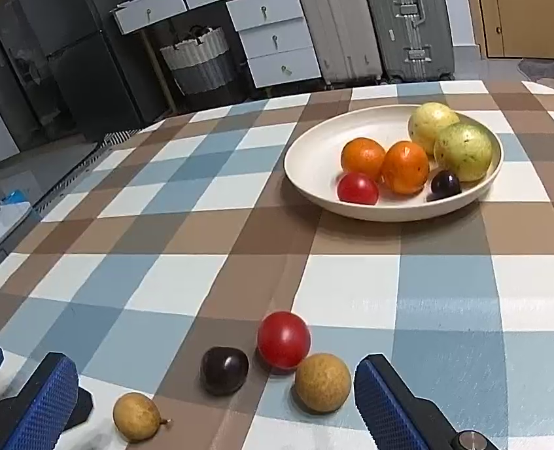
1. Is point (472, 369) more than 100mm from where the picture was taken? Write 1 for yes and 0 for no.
1
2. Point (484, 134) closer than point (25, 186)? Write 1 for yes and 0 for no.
1
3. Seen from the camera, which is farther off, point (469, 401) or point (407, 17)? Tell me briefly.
Point (407, 17) is farther.
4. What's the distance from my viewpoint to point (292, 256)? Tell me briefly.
That's 290mm.
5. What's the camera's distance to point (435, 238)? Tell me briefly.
About 269mm from the camera.
